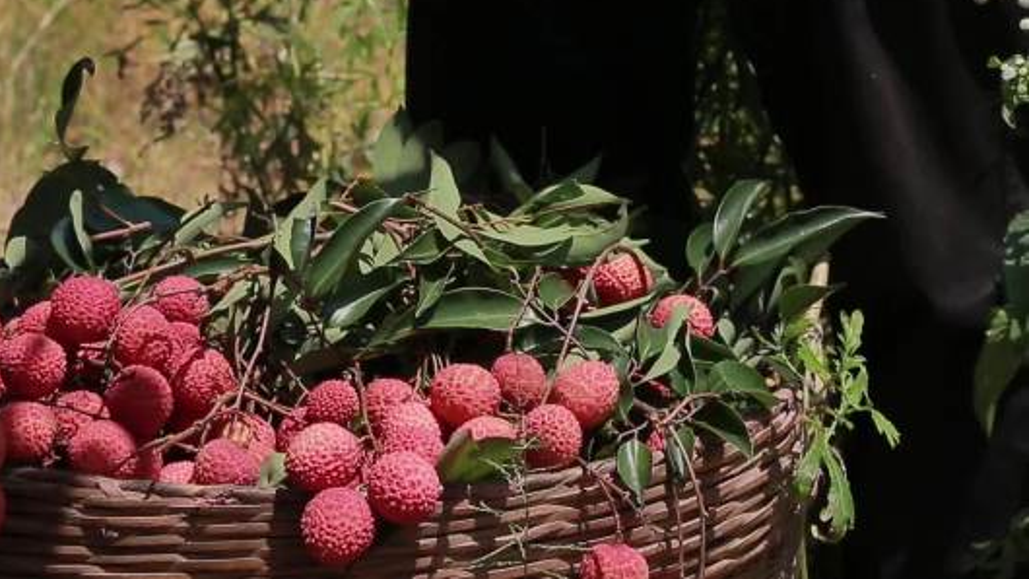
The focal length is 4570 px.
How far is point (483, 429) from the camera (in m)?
2.075
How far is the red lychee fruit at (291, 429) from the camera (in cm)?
212.2
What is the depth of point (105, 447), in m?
2.082
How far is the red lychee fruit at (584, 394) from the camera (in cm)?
209.9
